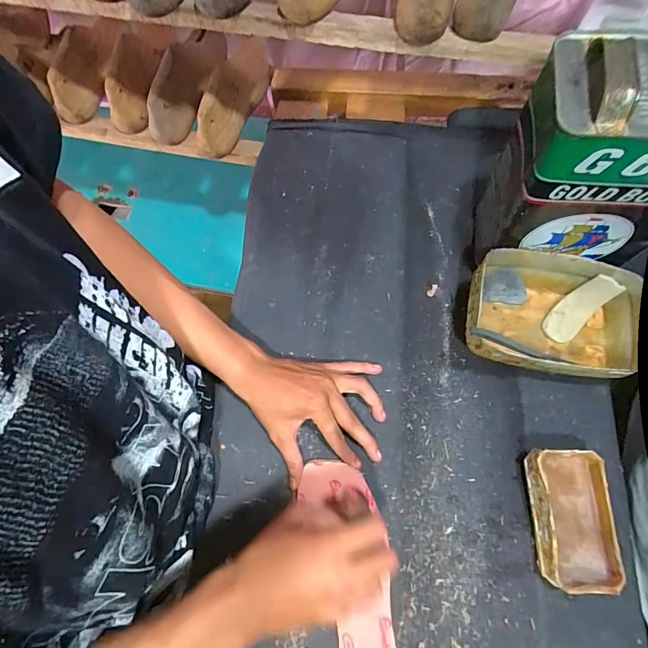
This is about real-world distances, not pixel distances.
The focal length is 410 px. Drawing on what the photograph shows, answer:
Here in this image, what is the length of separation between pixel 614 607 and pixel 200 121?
0.764 meters

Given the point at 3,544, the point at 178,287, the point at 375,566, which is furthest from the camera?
the point at 178,287

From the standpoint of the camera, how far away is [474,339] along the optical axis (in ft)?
1.451

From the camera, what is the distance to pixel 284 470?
1.474ft

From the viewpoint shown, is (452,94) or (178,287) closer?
(178,287)

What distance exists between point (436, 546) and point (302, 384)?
0.760ft

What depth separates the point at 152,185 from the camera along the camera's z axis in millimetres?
919

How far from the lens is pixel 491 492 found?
1.510ft

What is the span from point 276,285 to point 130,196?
578 mm

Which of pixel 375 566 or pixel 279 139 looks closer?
pixel 375 566

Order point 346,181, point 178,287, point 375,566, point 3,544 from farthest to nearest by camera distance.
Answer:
point 346,181 > point 178,287 > point 375,566 > point 3,544

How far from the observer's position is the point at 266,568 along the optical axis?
31.8cm

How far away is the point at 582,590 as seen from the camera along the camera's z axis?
377 mm

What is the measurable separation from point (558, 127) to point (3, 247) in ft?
1.243

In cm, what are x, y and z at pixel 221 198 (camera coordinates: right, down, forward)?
(-22.5, -27.6, 89.4)

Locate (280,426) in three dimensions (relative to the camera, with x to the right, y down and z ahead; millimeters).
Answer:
(-46, 108, 428)

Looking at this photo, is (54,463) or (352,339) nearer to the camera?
(54,463)

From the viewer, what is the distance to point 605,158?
322 mm

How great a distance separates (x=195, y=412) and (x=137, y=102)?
510 mm

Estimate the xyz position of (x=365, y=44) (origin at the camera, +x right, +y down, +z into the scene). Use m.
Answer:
(0.046, -0.307, 0.446)

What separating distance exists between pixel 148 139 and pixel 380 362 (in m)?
0.516

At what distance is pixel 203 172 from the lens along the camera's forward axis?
2.838ft

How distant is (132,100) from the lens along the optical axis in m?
0.607
